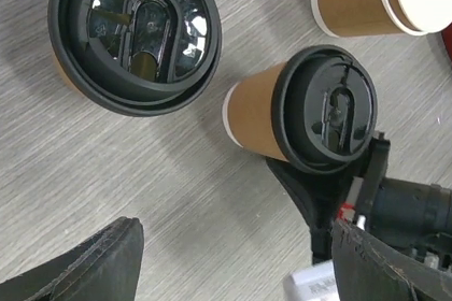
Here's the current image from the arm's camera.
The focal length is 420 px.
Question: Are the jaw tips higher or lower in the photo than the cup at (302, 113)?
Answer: Lower.

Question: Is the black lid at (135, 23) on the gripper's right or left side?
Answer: Left.

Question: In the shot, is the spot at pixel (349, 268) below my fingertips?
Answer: Yes.

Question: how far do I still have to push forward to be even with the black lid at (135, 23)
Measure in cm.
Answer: Approx. 10.5 cm.

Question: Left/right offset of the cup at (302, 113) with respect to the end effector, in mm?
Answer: 40 mm to the right.

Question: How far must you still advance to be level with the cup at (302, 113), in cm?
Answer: Approx. 11.6 cm.

